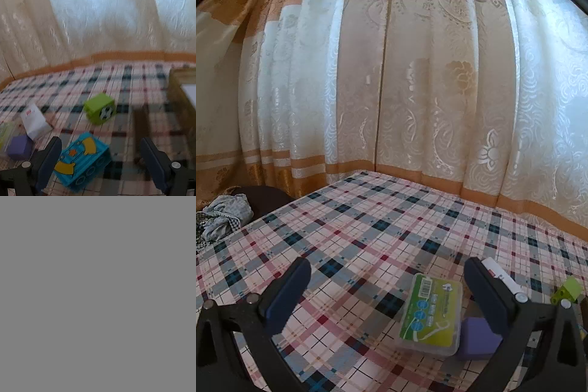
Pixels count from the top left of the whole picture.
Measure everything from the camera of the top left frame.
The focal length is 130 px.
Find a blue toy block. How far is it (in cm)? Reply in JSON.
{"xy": [82, 161], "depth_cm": 12.4}
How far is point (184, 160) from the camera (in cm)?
12.4
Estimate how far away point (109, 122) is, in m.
0.20
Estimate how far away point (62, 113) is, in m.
0.24
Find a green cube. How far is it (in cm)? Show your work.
Pixel: (99, 110)
Opposite edges: (93, 96), (107, 119)
Size in pixels = √((107 − 93)² + (119 − 96)²) = 27 px
Actual size ≈ 4.3 cm
Distance from the camera = focal length × actual size ÷ size in pixels = 130 × 4.3 ÷ 27 = 20.7 cm
